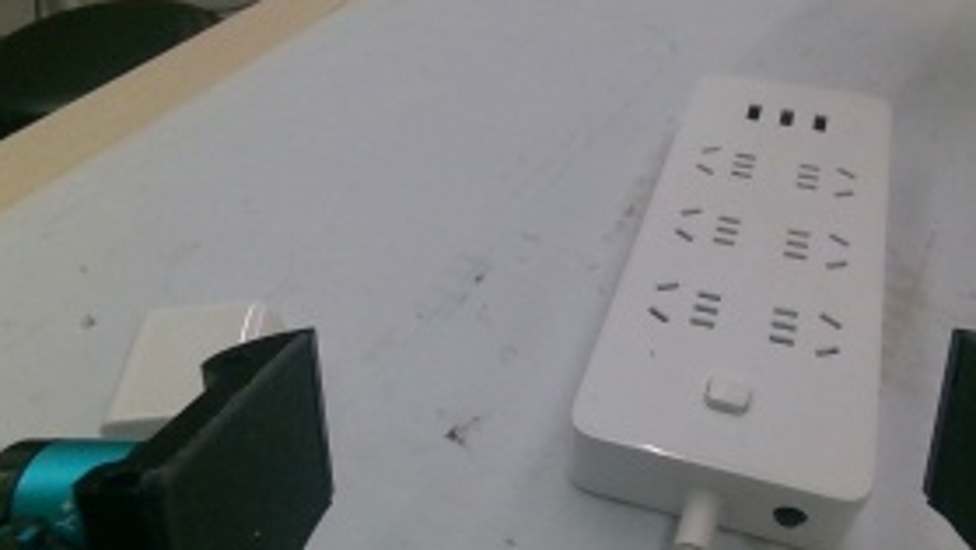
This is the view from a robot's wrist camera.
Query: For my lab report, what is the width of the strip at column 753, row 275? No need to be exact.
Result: 3 in
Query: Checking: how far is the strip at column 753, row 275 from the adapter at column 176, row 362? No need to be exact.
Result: 8 in
